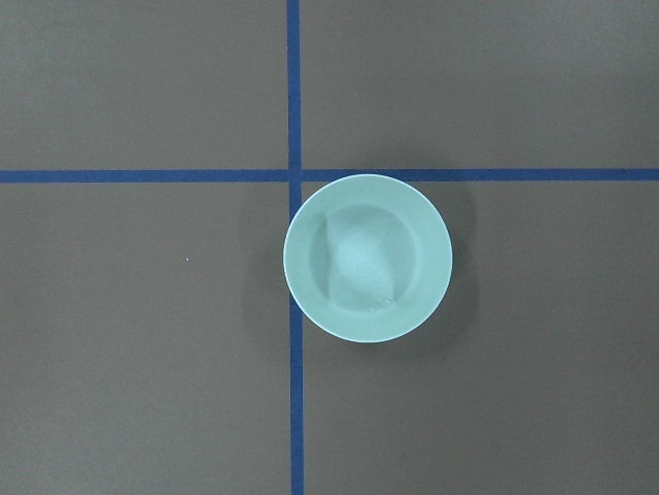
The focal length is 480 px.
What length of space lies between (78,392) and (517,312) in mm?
358

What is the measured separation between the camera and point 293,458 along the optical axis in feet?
1.258

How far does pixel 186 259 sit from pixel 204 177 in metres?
0.067

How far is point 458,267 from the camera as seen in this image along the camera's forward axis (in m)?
0.390

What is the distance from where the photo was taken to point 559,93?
39.0 cm

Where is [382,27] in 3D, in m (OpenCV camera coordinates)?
(0.043, -0.181, 0.389)

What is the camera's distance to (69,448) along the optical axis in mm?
380

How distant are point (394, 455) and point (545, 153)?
0.273m

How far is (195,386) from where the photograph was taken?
0.383 metres

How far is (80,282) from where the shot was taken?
1.256 ft

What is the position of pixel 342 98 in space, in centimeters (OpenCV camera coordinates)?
(1.0, -12.3, 38.9)

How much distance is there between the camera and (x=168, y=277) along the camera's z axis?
0.384 m

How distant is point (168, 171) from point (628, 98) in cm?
38.0

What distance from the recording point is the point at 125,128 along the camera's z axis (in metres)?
0.385

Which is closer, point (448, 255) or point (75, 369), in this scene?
point (448, 255)

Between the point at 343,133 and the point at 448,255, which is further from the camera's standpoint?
the point at 343,133

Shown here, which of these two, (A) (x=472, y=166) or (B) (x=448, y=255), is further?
(A) (x=472, y=166)

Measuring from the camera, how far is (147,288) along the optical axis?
384mm

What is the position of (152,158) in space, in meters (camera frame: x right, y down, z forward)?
(-0.142, -0.074, 0.385)

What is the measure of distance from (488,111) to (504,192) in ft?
0.219

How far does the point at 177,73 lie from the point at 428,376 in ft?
1.045
